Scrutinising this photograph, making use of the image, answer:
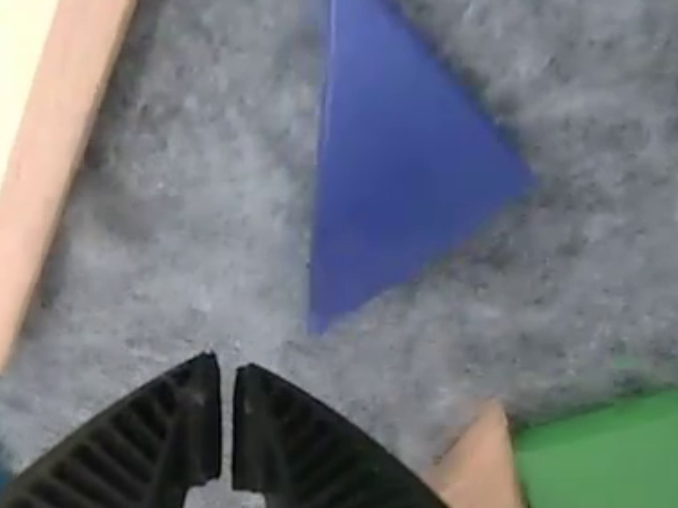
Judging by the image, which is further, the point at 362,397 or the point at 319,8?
the point at 362,397

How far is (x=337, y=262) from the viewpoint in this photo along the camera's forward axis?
142 mm

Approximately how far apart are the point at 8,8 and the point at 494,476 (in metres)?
0.123

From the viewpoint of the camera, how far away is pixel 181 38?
0.128 metres

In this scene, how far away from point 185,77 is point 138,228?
2.9 cm

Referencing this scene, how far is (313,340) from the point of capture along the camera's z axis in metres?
0.155

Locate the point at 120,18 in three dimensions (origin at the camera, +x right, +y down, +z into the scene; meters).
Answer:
(-0.033, -0.036, 0.121)

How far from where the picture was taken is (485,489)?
0.166 meters

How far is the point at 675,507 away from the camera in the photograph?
0.167 meters

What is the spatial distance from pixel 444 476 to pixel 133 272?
0.245 feet

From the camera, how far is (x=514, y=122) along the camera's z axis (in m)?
0.138

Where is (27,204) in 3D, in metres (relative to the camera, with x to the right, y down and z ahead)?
(-0.052, -0.008, 0.132)

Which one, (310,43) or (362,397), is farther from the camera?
(362,397)

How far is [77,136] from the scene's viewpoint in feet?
0.420

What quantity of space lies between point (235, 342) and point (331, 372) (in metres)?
0.020

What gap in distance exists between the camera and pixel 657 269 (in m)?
0.151

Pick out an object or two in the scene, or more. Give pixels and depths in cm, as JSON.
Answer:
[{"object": "green square", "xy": [627, 478], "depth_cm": 16.3}, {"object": "dark blue triangle", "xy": [399, 167], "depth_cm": 13.3}]
